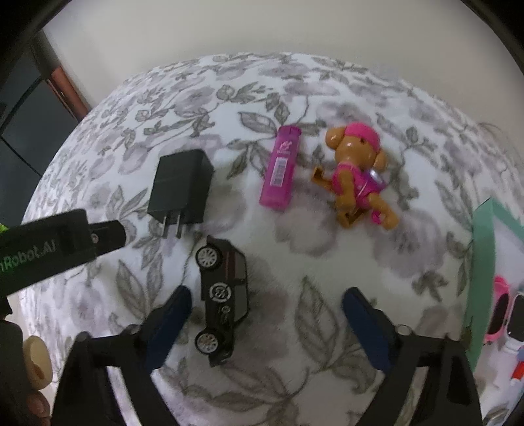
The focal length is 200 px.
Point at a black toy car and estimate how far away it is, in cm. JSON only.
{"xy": [223, 301], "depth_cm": 9.5}
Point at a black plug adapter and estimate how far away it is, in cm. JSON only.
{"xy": [180, 187], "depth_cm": 12.9}
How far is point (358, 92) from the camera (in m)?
0.19
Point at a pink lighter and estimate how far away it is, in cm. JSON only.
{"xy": [281, 168], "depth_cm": 14.3}
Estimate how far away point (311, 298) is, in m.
0.12
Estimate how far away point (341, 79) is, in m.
0.20
